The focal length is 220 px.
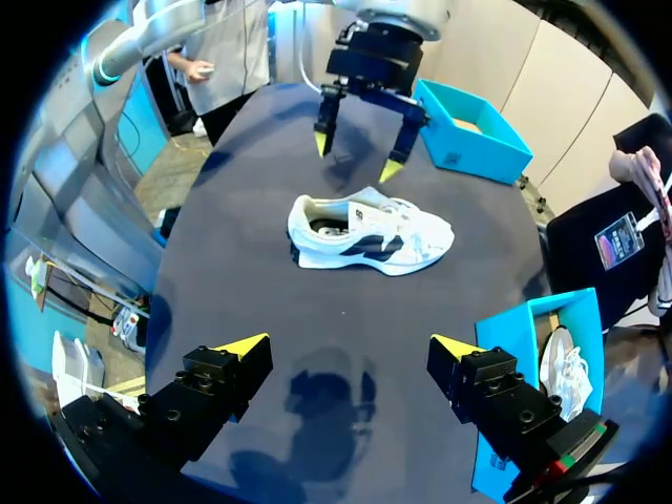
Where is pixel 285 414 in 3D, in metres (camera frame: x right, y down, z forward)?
(-0.101, 0.240, 0.268)

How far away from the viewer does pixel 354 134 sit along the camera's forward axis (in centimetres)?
56.4

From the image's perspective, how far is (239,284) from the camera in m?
0.353

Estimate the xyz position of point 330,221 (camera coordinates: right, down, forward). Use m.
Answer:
(-0.035, -0.063, 0.369)

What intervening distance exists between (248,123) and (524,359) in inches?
35.59

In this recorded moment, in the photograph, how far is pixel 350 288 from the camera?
1.208 feet

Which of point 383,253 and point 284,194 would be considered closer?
point 383,253

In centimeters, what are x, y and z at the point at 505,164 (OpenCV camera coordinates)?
(44.7, -27.1, 48.1)

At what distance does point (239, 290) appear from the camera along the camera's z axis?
348mm

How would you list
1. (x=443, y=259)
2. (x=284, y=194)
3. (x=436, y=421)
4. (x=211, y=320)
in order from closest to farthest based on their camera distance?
(x=436, y=421), (x=211, y=320), (x=443, y=259), (x=284, y=194)

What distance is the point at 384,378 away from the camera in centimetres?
30.7

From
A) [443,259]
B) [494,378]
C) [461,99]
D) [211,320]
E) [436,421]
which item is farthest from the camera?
[461,99]

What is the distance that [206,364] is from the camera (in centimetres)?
6.1

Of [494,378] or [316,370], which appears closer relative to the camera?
[494,378]

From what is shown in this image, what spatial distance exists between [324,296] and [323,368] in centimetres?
11.7

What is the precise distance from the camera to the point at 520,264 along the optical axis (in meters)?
0.423

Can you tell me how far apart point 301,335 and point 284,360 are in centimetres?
5.1

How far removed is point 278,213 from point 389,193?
9.44 inches

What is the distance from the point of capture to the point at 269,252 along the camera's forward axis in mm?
384

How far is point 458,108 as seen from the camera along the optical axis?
2.139ft

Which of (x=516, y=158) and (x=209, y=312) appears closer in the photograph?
(x=209, y=312)

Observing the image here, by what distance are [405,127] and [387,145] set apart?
391mm

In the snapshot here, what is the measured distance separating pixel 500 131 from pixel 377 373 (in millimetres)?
829
